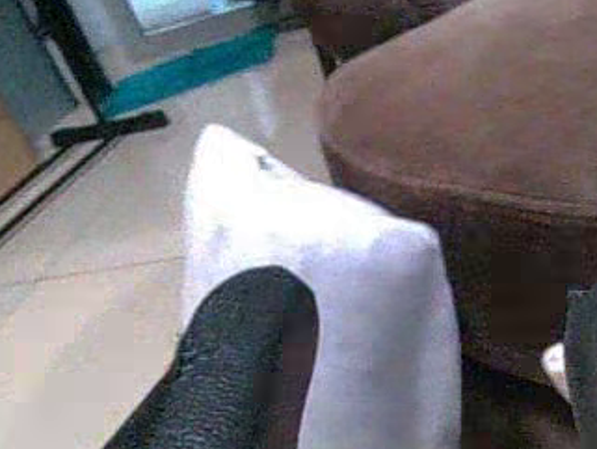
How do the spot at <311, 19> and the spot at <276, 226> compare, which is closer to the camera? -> The spot at <276, 226> is closer.
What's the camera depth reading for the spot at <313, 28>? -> It's roughly 633 mm from the lens.
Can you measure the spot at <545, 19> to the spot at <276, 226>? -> It's about 215 mm.
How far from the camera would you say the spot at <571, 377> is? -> That's 100 mm.
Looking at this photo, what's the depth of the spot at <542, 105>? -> Estimated at 409 mm.
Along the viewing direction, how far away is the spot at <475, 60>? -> About 479 mm from the camera.
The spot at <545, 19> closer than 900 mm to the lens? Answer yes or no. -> Yes.
